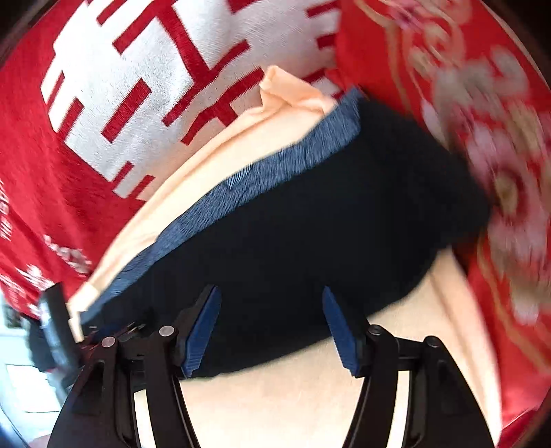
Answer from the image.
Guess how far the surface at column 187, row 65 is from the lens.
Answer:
13.1 cm
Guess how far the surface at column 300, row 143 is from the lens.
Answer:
15.6 cm
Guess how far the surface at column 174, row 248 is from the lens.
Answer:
19.5 cm
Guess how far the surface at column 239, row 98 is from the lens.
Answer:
18.4 cm
